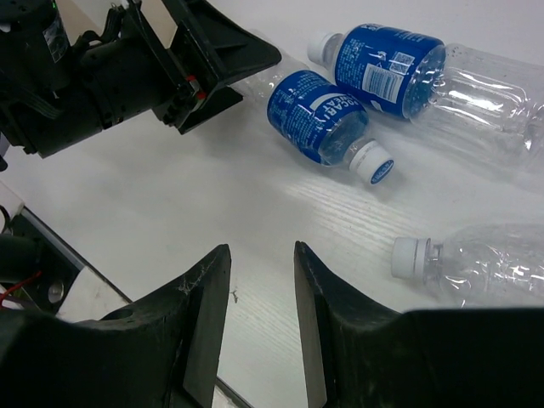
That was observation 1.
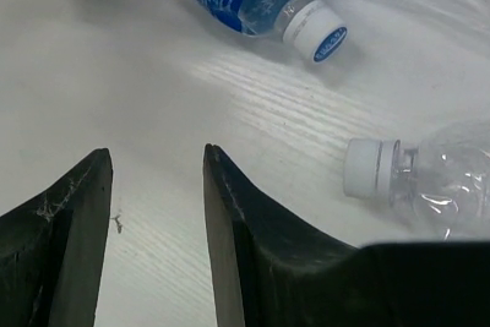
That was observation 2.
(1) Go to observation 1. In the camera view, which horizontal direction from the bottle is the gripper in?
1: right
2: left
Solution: 2
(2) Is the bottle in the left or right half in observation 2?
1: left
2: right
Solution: 2
